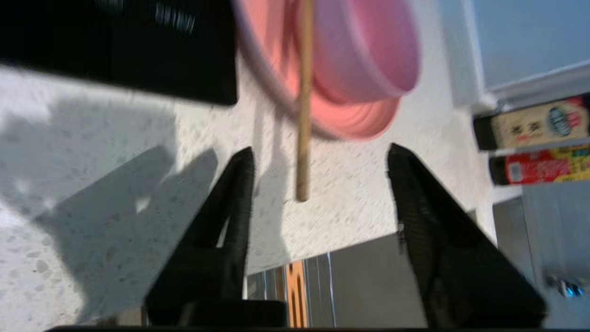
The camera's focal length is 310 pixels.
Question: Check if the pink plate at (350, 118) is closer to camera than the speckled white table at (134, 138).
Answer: Nope

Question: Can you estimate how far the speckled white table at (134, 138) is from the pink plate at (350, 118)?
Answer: Approximately 16.4 cm

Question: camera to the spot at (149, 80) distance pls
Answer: Approximately 14.2 cm

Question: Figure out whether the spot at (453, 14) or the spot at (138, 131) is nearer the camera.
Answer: The spot at (138, 131)

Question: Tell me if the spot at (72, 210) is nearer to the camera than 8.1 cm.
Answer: Nope

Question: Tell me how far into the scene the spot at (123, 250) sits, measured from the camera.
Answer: Approximately 13.2 cm

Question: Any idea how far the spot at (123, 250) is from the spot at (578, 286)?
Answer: Approximately 103.1 cm

